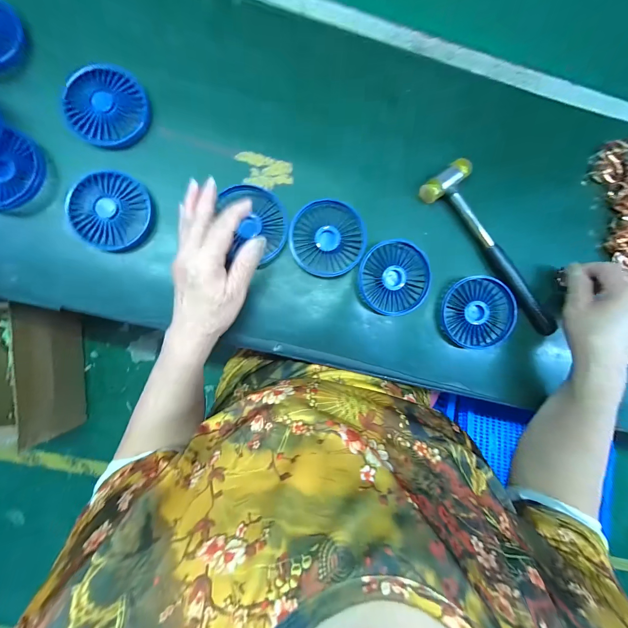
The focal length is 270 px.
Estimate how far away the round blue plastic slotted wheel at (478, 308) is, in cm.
33.4
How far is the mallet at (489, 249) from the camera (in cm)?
34.0
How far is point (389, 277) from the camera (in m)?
0.32
